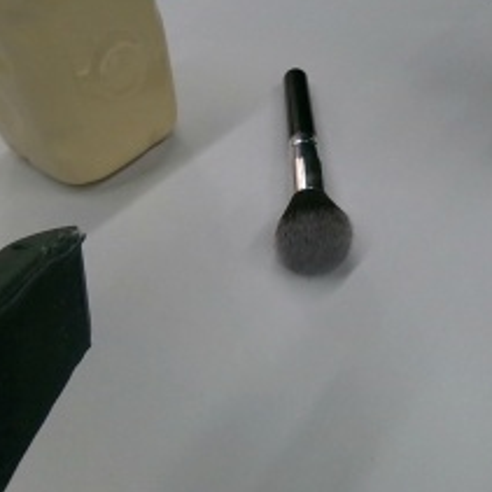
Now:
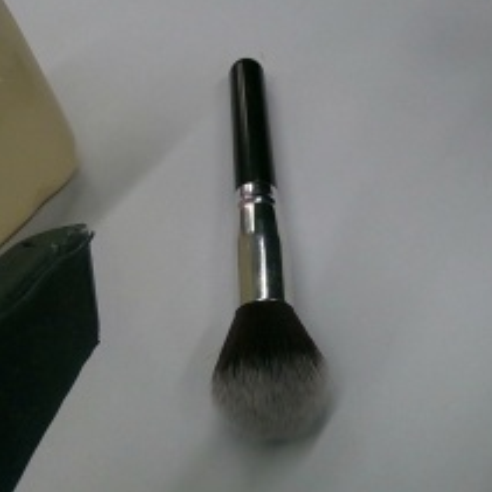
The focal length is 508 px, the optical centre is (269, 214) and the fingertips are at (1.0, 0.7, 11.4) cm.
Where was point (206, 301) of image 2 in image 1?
[267, 202]
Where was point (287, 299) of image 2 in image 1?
[326, 195]
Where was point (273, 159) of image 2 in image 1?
[315, 125]
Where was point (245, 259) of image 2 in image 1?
[296, 170]
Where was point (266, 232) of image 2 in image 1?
[309, 155]
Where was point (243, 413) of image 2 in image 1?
[298, 241]
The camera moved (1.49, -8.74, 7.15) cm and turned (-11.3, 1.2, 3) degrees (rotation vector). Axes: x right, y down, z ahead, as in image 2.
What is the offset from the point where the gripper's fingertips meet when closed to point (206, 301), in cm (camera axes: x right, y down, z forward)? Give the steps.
Match in image 1: (267, 202)
Lens distortion: small
Corrected for the turn = (267, 202) rotated by (11.3, -1.2, -3) degrees = (253, 100)
Parallax in y = 100 − 301 = -201 px
Pixels from centre = 100 − 214 = -114 px
Depth = (focal length × move down − pixels from centre × move ahead) / parallax = (508 × (-8.74) − (-114) × 7.15) / (-201) = (-4439.92 − (-815.1)) / (-201) = -3624.82 / (-201) = 18.0 cm
Right of the camera = (x − centre x) × depth / focal length = (206 − 269) × 18.0 / 508 = -2.2 cm
Down from the camera = (y − centre y) × depth / focal length = (301 − 214) × 18.0 / 508 = 3.1 cm
From the fingertips = (right, down, depth) − fingertips = (-2.2, 3.1, 18.0) − (1.0, 0.7, 11.4) = (-3.2, 2.4, 6.6) cm
Would closing now pinch that exact spot? no
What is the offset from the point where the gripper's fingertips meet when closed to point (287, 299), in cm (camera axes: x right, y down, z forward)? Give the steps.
Match in image 1: (326, 195)
Lens distortion: small
Corrected for the turn = (326, 195) rotated by (11.3, -1.2, -3) degrees = (313, 90)
Parallax in y = 90 − 299 = -209 px
Pixels from centre = 90 − 214 = -124 px
Depth = (focal length × move down − pixels from centre × move ahead) / parallax = (508 × (-8.74) − (-124) × 7.15) / (-209) = (-4439.92 − (-886.6)) / (-209) = -3553.32 / (-209) = 17.0 cm
Right of the camera = (x − centre x) × depth / focal length = (287 − 269) × 17.0 / 508 = 0.6 cm
Down from the camera = (y − centre y) × depth / focal length = (299 − 214) × 17.0 / 508 = 2.8 cm
From the fingertips = (right, down, depth) − fingertips = (0.6, 2.8, 17.0) − (1.0, 0.7, 11.4) = (-0.4, 2.1, 5.6) cm
Would closing now pinch that exact spot? no
